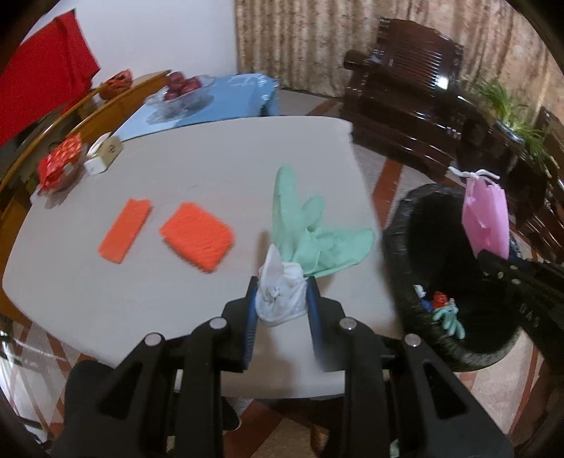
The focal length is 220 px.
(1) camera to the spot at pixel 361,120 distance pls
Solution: 117.6 centimetres
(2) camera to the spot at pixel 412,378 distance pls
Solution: 4.6 centimetres
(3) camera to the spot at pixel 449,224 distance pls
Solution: 36.6 centimetres
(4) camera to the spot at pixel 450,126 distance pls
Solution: 87.5 centimetres
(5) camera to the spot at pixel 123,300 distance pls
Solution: 25.7 centimetres
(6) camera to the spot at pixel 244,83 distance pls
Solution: 77.3 centimetres
